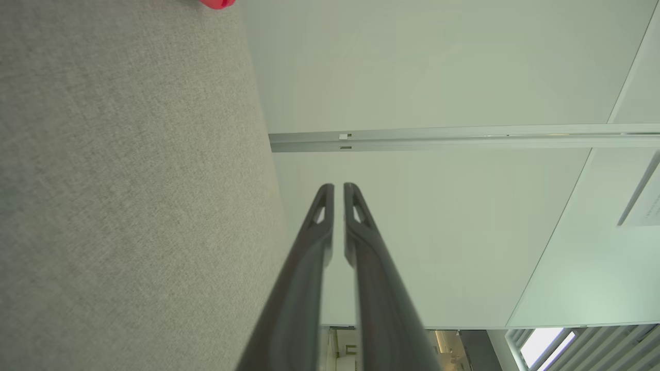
Could you estimate how far the point at [239, 93] is from the camera? Measure in cm.
=> ~30.4 cm
What's the distance from my viewpoint to the point at [422, 255]? Measure in cm.
=> ~102.4 cm
which is nearer, the point at [458, 274] or the point at [575, 36]
=> The point at [575, 36]
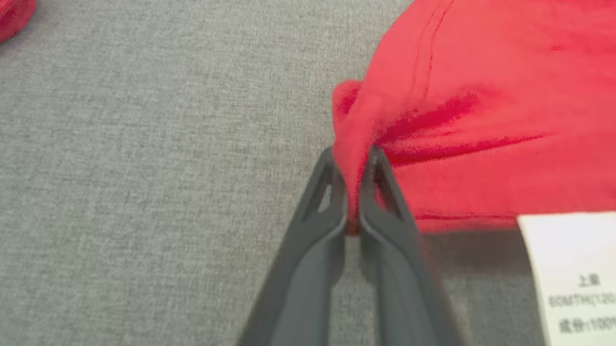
Could you estimate how far the point at [329, 80] is from the camera? Measure in cm.
=> ~17.7 cm
What's the distance from my viewpoint to the point at [253, 245]? Measure in cm.
=> ~13.6 cm
which is nearer, the point at [604, 51] or the point at [233, 313]
=> The point at [233, 313]
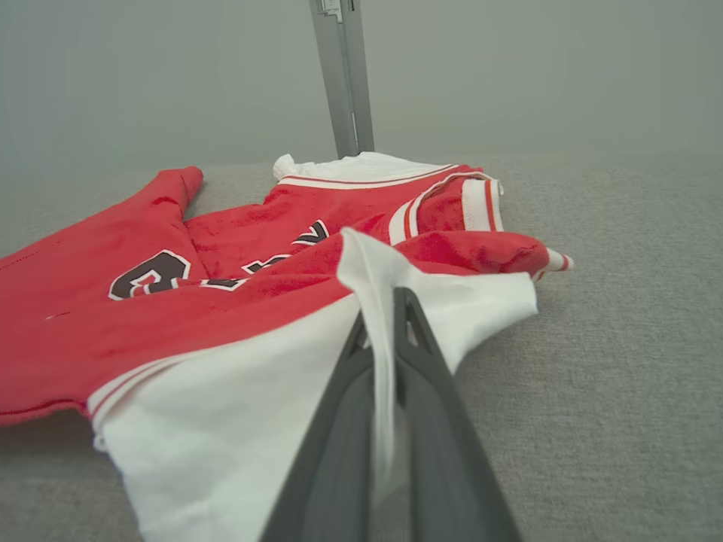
Could you estimate how far the point at [654, 498] is from the camera? Measure in cm.
=> ~12.7 cm
What's the distance from my viewpoint to the point at [398, 93]? Measure in cm.
=> ~62.8 cm
which is nearer, the point at [654, 165] or the point at [178, 32]
=> The point at [654, 165]
